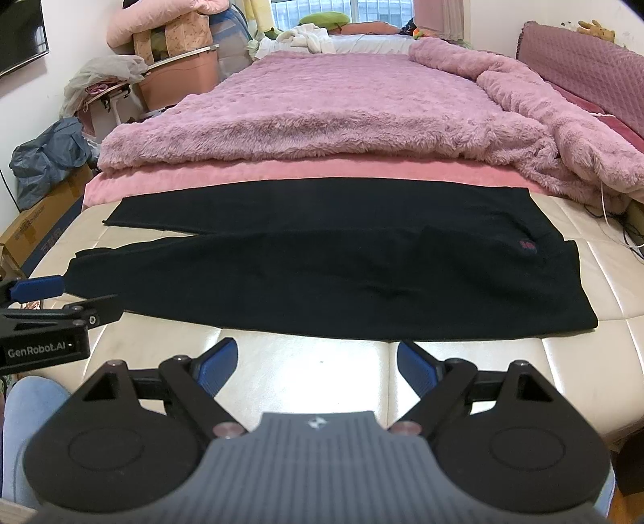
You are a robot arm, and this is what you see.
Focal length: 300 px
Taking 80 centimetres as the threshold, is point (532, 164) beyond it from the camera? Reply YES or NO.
NO
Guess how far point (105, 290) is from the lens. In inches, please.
16.1 inches
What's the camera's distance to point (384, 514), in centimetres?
3.4 centimetres
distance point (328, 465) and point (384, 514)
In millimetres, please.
14 millimetres
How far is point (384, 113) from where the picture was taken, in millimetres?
565 millimetres
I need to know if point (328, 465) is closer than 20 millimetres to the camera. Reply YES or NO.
NO
